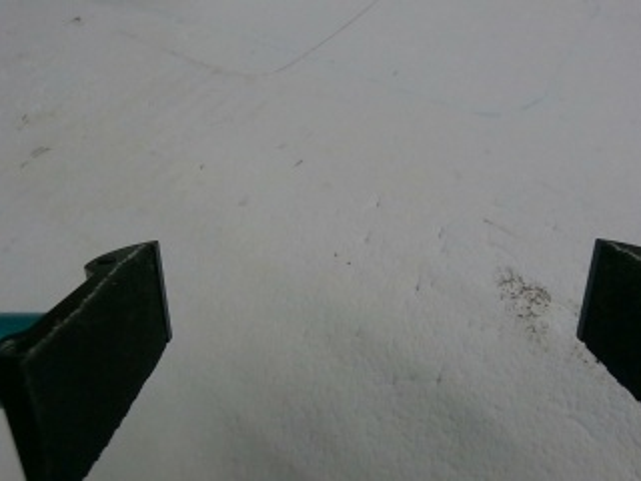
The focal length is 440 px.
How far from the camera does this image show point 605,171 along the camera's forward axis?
7.35 inches

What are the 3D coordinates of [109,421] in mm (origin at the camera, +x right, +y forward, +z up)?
(-35, 72, -30)

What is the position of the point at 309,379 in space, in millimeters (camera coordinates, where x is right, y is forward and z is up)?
(-3, 136, -43)

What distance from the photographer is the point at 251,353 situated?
14.2 centimetres

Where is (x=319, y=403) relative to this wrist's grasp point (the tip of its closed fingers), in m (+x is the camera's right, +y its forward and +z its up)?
(-0.011, 0.019, -0.043)

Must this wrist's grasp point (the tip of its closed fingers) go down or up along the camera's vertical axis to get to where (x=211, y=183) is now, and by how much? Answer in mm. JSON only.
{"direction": "up", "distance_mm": 32}

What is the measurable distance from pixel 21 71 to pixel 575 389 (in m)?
0.323

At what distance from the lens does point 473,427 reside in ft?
0.409

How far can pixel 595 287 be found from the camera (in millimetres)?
89

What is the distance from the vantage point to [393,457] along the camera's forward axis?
12.1cm

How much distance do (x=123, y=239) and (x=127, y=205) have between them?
1.9 cm

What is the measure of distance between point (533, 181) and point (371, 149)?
72 millimetres

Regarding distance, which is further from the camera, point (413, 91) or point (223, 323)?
point (413, 91)

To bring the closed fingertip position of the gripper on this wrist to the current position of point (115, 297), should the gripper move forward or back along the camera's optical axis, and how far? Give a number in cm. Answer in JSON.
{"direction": "back", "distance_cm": 3.7}

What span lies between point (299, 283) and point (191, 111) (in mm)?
123

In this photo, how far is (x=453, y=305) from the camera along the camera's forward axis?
149 millimetres

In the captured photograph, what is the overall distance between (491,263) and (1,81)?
286 mm

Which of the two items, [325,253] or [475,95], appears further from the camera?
[475,95]

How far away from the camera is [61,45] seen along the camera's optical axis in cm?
27.9

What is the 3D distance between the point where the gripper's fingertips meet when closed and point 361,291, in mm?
45

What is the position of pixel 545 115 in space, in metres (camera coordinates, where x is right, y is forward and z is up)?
(0.111, 0.213, 0.062)

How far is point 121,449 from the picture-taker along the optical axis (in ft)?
0.412

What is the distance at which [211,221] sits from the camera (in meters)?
0.178

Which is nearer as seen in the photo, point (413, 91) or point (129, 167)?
point (129, 167)

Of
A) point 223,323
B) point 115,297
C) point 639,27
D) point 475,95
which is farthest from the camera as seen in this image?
point 639,27

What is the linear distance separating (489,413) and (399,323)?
38 millimetres

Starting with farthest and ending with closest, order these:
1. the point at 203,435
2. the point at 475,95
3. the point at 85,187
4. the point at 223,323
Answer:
the point at 475,95 → the point at 85,187 → the point at 223,323 → the point at 203,435
